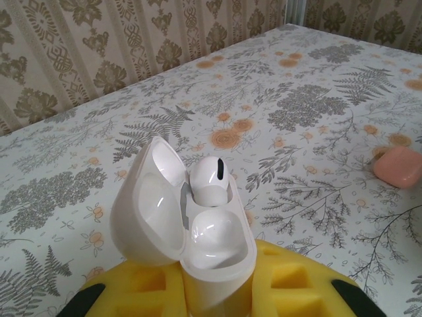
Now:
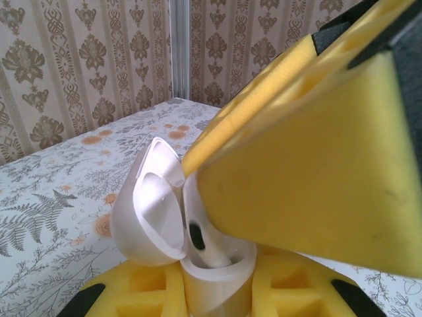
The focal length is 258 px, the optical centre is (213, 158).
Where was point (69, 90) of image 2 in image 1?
[188, 13]
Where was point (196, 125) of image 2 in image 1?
[309, 54]
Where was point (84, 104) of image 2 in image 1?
[200, 29]
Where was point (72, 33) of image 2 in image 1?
out of view
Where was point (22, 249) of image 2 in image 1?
hidden
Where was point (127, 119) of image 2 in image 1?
[237, 45]
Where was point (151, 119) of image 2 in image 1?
[261, 46]
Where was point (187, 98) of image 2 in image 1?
[301, 24]
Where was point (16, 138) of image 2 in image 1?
[146, 59]
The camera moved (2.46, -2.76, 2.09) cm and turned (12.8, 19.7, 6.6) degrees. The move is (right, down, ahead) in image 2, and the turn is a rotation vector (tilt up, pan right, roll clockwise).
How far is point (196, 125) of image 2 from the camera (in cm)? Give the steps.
In image 1: (309, 54)
Lens distortion: small
Corrected for the turn = (309, 54) rotated by (-12.8, -19.7, -6.6) degrees = (205, 116)
Parallax in x = 205 - 196 = 9 px, too small to triangulate
Estimated depth ~ 63.4 cm
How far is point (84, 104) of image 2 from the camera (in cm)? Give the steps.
In image 1: (200, 29)
Lens distortion: small
Corrected for the turn = (200, 29) rotated by (-12.8, -19.7, -6.6) degrees = (99, 95)
Parallax in x = 99 - 84 = 15 px
Pixels from centre = 99 - 213 = -114 px
Depth = (focal length * move right - pixels from centre * move ahead) / parallax = (258 * 2.46 - (-114) * 2.09) / 15 = (634.68 - (-238.26)) / 15 = 872.94 / 15 = 58.2 cm
